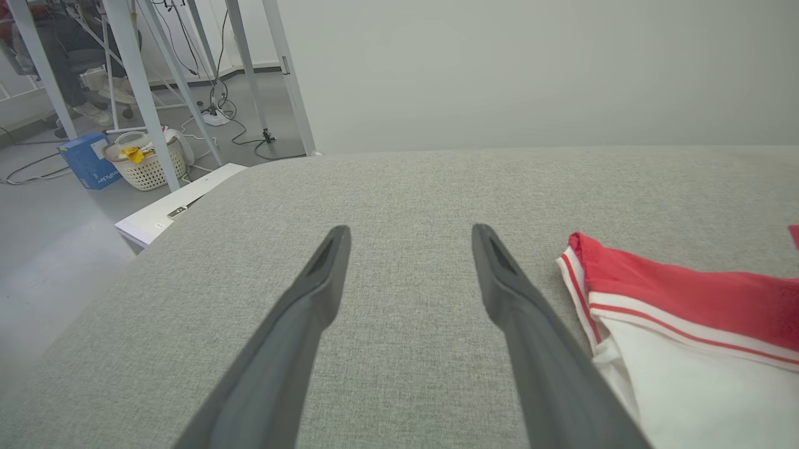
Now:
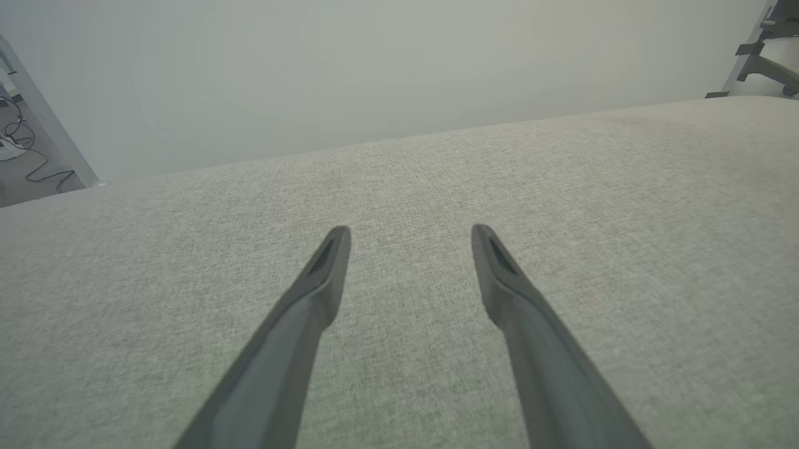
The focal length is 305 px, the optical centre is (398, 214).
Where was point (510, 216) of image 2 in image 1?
[631, 203]
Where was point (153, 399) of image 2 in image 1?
[450, 243]
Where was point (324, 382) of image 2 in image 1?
[526, 251]
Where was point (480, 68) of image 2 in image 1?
[623, 94]
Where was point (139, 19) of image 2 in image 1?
[373, 46]
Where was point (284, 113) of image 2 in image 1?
[451, 117]
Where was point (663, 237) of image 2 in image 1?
[735, 230]
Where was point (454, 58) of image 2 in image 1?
[600, 85]
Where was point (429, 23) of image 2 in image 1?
[583, 56]
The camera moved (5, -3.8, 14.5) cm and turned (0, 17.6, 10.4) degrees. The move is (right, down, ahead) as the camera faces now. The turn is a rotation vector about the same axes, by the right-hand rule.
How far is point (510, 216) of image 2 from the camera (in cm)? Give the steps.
Same point in image 1: (631, 203)
Lens distortion: small
Corrected for the turn = (631, 203) rotated by (0, -17.6, -10.4) degrees = (503, 177)
Shift in y = 177 - 216 = -39 px
Pixels from centre = 177 - 214 = -37 px
Depth = (focal length * move down - pixels from centre * move ahead) / shift = (305 * (-3.8) - (-37) * 14.5) / (-39) = (-1159 - (-536.5)) / (-39) = -622.5 / (-39) = 16.0 cm
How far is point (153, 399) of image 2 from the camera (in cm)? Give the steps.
Same point in image 1: (450, 243)
Lens distortion: too large to triangulate
Estimated depth ~ 9.5 cm
